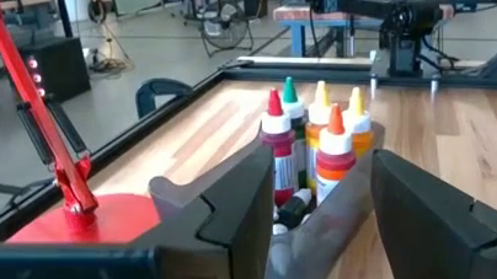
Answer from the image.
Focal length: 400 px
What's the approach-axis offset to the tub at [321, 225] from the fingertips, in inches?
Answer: 6.2
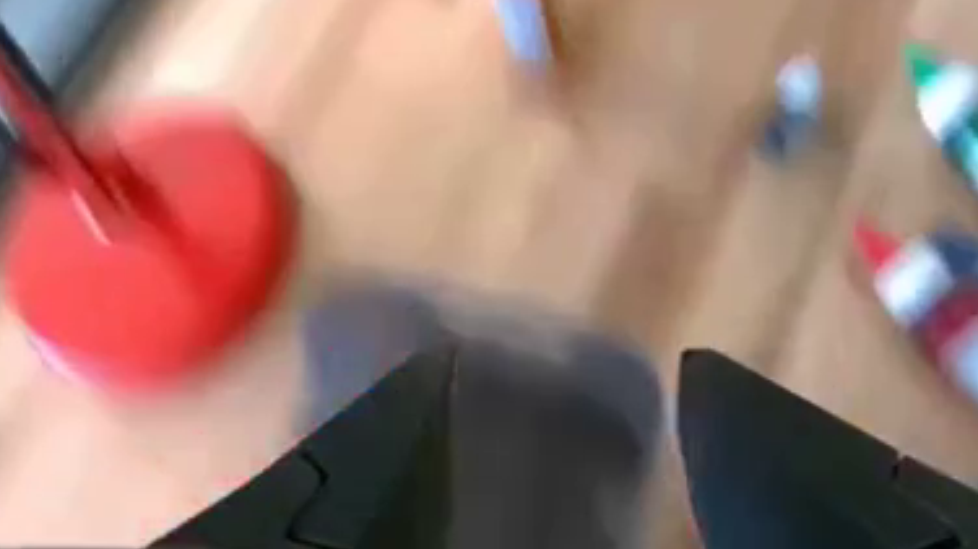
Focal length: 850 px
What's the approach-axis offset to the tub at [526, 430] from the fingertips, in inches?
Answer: 8.6
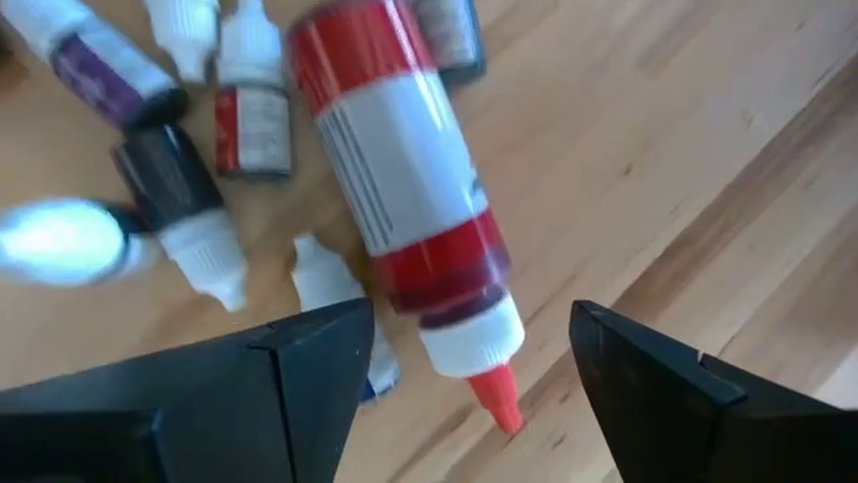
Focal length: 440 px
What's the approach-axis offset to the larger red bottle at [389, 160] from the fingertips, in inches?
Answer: 0.2
